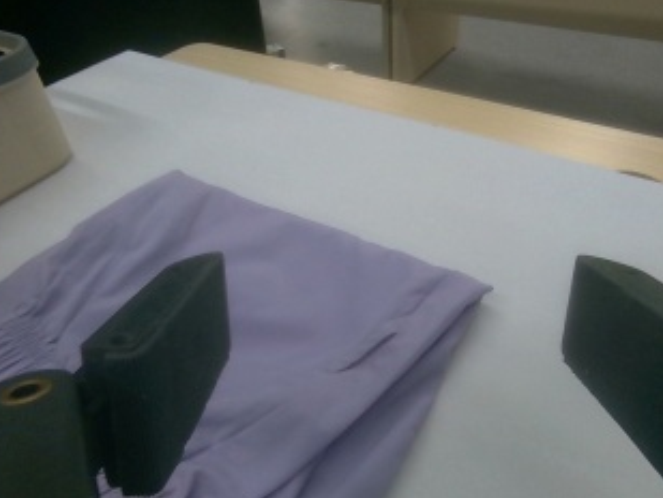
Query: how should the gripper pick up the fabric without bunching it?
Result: pinch an edge and lift gently
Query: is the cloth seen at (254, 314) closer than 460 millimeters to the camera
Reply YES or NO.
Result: YES.
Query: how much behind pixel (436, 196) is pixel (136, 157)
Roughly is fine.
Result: 73 millimeters.
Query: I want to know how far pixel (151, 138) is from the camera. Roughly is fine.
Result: 405 millimeters.
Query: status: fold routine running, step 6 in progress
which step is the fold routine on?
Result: step 6
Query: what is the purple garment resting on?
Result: it's lying on the white tabletop.
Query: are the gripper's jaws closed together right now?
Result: no, the two jaws are wide apart.
